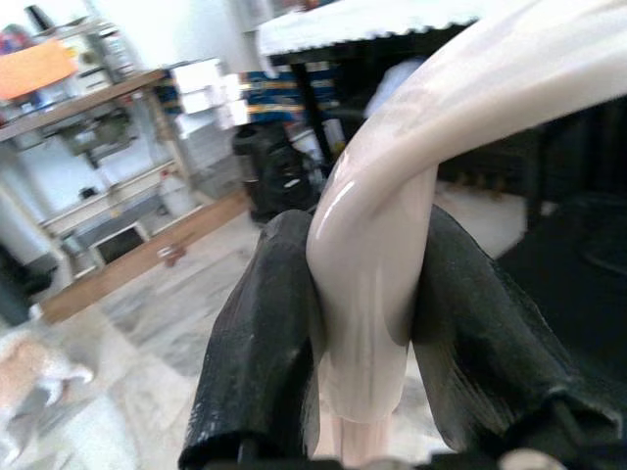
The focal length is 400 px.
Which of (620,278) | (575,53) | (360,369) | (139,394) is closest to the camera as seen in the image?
(575,53)

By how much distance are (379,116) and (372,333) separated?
0.133 feet

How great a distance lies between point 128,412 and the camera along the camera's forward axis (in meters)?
1.038

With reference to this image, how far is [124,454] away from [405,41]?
1.242 meters

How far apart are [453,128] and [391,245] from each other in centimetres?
2.6

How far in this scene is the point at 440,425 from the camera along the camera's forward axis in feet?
0.236

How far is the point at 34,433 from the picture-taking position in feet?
3.545

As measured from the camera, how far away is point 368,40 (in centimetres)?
110.5

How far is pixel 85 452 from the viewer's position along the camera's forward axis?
980 mm

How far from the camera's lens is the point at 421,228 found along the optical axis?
2.47 inches

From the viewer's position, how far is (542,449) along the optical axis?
71mm

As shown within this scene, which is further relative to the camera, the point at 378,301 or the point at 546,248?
the point at 546,248

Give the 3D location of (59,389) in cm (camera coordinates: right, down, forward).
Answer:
(-75.9, 48.5, 118.2)

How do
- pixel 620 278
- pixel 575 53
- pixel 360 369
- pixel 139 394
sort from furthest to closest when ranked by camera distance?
pixel 139 394
pixel 620 278
pixel 360 369
pixel 575 53

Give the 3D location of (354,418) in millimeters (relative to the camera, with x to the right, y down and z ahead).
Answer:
(10, 48, 100)

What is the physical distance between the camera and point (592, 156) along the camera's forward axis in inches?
37.40

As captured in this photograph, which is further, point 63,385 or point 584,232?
point 63,385

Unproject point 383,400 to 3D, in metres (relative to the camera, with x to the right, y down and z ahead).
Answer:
(0.018, 0.043, 0.099)

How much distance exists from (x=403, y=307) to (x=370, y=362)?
0.061ft

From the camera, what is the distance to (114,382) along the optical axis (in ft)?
3.750

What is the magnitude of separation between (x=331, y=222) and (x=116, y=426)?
119.9 centimetres

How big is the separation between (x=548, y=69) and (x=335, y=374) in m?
0.071
